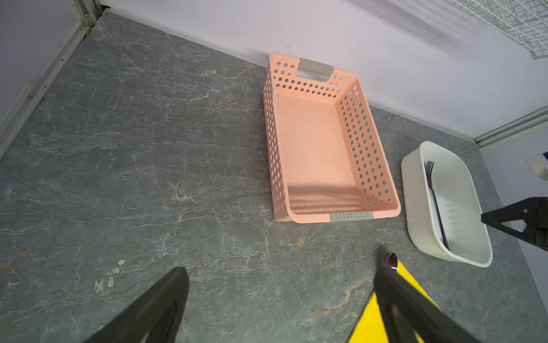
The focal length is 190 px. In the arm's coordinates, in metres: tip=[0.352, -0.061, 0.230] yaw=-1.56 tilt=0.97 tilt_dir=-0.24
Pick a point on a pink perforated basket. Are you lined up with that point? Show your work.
Pink perforated basket: pixel (332, 182)
Spot straight below the gripper: (224, 275)
Error right in the picture ≈ 0.198 m
Error up in the picture ≈ 0.155 m
Picture right, in the arm's axes = (cos(yaw), sin(yaw)) = (cos(-1.56), sin(-1.56)) = (0.011, -1.000)
Picture up, in the arm's axes = (-sin(yaw), cos(yaw)) = (1.000, 0.011)
Move = error right × picture right + error up × picture up = 0.198 × (0.011, -1.000) + 0.155 × (1.000, 0.011) = (0.157, -0.196) m
New position = tip + move = (0.352, -0.061) + (0.157, -0.196) = (0.509, -0.257) m
Length of the move = √(0.157² + (-0.196)²) = 0.251 m
Lined up (within 0.02 m)? 0.251 ≥ 0.02, so no
